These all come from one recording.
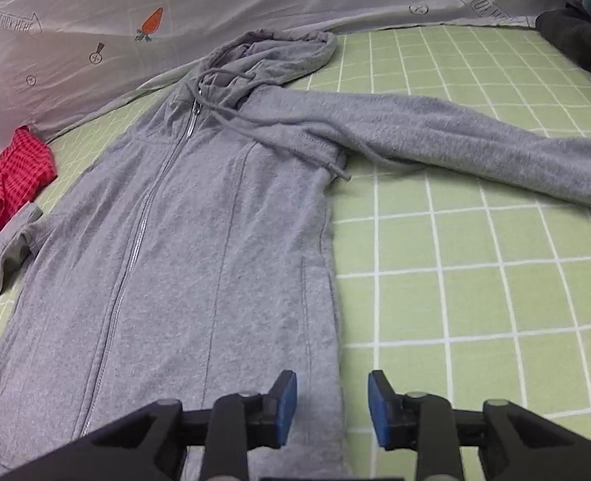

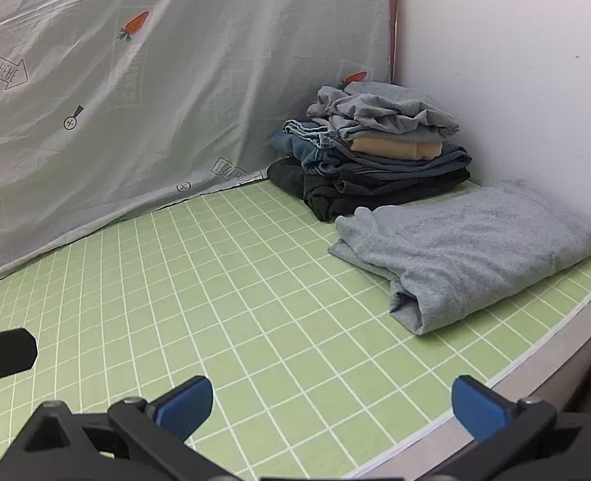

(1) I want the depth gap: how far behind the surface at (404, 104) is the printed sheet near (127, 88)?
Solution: About 8.6cm
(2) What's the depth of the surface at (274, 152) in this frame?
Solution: About 80.7cm
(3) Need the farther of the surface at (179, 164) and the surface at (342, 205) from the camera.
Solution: The surface at (179, 164)
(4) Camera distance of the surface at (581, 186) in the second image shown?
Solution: About 46.5cm
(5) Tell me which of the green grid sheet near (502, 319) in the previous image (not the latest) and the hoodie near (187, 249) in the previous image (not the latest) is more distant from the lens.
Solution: The hoodie
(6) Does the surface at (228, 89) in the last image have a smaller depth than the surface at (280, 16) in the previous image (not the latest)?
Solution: No
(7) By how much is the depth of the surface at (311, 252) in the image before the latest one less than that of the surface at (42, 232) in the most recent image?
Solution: 43.1cm
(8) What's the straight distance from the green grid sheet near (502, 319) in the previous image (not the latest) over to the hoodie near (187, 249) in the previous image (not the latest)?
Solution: About 22.2cm
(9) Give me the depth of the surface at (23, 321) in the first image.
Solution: About 31.3cm
